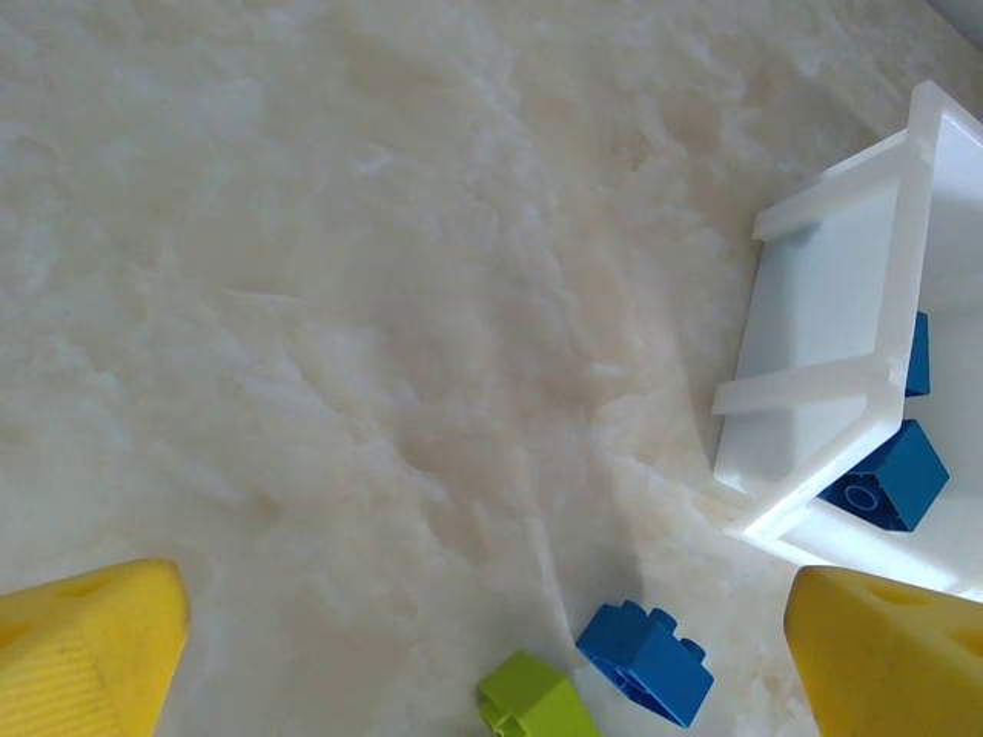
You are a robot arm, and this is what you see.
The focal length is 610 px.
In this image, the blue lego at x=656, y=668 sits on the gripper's right.
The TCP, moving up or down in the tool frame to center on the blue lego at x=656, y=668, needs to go 9.8 centimetres down.
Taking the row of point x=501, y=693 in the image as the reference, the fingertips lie above it.
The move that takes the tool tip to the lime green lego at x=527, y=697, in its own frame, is 1.3 centimetres to the right, 9.5 centimetres down and 5.1 centimetres forward.
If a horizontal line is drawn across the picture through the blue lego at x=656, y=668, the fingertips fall above it.
